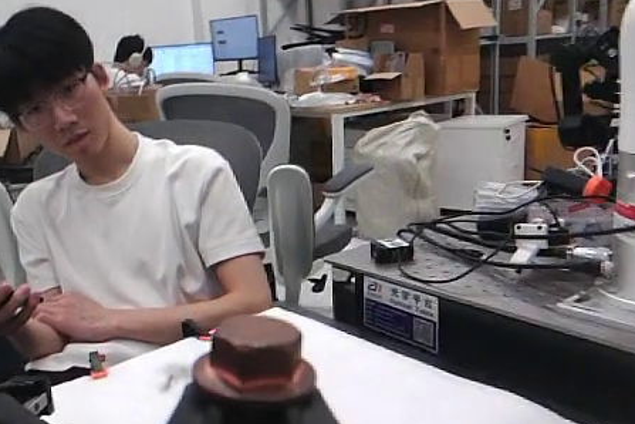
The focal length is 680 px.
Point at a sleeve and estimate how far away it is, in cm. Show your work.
Pixel: (37, 265)
Edges: (21, 199), (43, 290)
Size in the image = sqrt((43 - 21)^2 + (290 - 199)^2) = 94 px
Actual size ≈ 16.5 cm
Depth = focal length * actual size / size in the image = 680 * 16.5 / 94 = 119.4 cm
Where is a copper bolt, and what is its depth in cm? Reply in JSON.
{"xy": [252, 364], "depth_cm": 10.2}
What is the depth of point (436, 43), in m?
3.868
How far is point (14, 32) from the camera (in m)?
0.935
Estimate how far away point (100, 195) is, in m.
1.098
